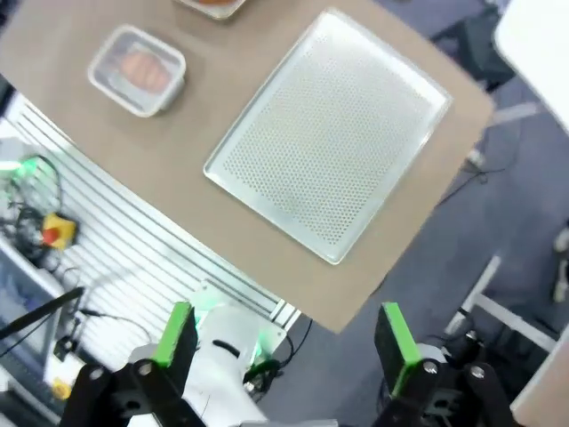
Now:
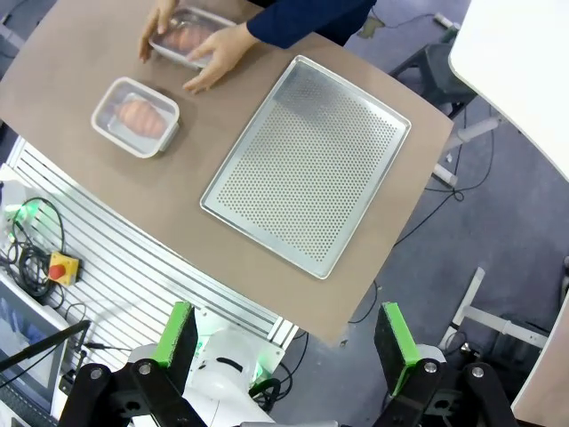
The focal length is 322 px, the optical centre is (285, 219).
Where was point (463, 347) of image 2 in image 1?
[469, 334]
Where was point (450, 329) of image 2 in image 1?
[458, 314]
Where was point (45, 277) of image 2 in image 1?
[42, 239]
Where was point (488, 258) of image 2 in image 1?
[505, 247]
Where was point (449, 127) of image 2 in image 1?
[491, 107]
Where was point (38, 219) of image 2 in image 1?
[37, 177]
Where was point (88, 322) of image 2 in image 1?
[83, 289]
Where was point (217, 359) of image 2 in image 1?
[213, 342]
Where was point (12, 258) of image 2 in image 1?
[9, 218]
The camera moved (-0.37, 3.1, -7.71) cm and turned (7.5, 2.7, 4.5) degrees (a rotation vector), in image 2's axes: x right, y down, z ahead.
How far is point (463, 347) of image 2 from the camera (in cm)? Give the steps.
Match in image 1: (469, 334)
Lens distortion: too large to triangulate
Depth by eye ≈ 155.1 cm
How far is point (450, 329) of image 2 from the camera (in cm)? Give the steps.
Match in image 1: (458, 314)
Lens distortion: too large to triangulate
Depth by eye ≈ 157.9 cm
